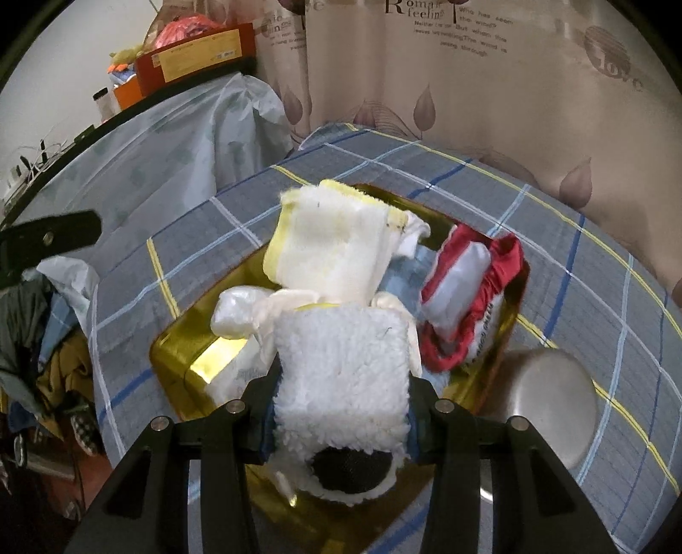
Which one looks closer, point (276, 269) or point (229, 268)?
point (276, 269)

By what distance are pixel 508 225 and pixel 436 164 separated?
6.08 inches

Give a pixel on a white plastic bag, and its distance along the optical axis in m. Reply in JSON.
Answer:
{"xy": [239, 311], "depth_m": 0.148}

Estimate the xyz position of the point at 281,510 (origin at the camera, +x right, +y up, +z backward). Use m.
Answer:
(-0.036, -0.137, -0.116)

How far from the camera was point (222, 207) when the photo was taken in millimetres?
315

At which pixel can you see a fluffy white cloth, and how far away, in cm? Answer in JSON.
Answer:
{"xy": [345, 375], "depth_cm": 8.8}

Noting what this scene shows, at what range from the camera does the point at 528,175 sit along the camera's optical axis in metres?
0.31

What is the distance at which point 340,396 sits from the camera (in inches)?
3.24

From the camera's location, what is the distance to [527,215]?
27.2 cm

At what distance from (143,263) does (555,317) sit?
0.46 meters

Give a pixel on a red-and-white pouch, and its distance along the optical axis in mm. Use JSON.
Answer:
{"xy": [473, 294], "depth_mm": 136}

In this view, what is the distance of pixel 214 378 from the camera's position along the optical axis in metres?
0.16

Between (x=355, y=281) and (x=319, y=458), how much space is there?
0.10 meters

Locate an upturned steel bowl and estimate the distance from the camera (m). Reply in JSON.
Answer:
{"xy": [550, 405], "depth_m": 0.108}

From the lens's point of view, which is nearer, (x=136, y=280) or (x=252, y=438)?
(x=252, y=438)

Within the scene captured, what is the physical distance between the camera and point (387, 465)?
0.08 metres

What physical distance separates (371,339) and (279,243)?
3.74 inches

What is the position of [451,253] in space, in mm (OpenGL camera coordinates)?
(63, 20, -138)

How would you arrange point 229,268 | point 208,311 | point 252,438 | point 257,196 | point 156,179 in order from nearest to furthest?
point 252,438
point 208,311
point 229,268
point 257,196
point 156,179

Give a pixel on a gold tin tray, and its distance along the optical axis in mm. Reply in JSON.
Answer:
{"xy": [179, 354], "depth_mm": 165}

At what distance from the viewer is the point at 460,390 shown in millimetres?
157

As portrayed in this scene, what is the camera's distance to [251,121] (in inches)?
24.62
